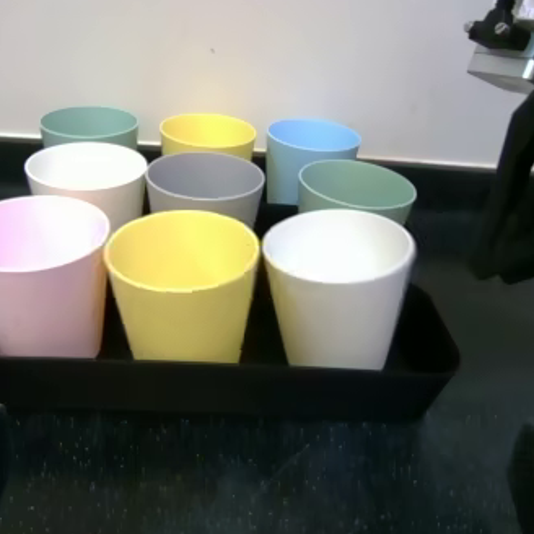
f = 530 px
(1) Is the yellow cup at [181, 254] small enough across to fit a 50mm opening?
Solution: No.
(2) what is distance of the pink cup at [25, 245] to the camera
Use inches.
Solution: ~11.6in.
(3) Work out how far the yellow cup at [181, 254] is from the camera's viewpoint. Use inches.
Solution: ~12.0in.
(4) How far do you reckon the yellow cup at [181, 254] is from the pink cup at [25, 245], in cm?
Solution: ~8.7cm.
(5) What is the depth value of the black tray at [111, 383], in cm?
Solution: ~27.6cm.
